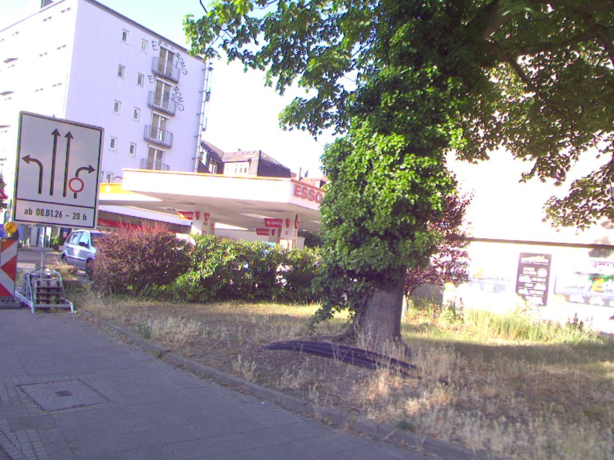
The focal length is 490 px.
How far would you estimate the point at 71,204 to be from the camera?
9768 millimetres

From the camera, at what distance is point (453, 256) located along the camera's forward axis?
1264 cm

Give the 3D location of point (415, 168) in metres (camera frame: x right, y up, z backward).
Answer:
(1.23, 0.66, -5.59)

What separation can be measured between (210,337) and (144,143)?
124 feet

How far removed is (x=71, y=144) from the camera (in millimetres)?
9740

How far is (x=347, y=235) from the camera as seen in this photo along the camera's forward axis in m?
5.63

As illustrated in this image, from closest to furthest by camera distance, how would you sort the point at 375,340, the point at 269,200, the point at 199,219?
the point at 375,340, the point at 269,200, the point at 199,219

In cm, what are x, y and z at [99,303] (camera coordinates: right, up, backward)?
(-403, -137, -943)

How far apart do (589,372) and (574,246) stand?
16.9 meters

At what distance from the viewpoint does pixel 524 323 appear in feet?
36.2

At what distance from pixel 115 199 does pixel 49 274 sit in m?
17.0

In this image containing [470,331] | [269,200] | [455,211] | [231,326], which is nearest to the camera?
[231,326]

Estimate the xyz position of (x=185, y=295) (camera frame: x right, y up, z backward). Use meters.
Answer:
(-2.65, -1.37, -10.61)

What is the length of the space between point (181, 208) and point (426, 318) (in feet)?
60.9

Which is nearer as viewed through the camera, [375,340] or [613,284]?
[375,340]

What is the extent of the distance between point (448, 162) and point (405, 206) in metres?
0.66

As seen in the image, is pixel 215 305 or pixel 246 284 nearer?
pixel 215 305

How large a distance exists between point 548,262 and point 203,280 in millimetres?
17933

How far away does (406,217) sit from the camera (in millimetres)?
5674

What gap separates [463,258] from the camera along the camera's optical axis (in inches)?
483

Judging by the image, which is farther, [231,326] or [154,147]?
[154,147]

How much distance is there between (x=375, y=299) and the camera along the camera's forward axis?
610cm

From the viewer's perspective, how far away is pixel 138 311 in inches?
357
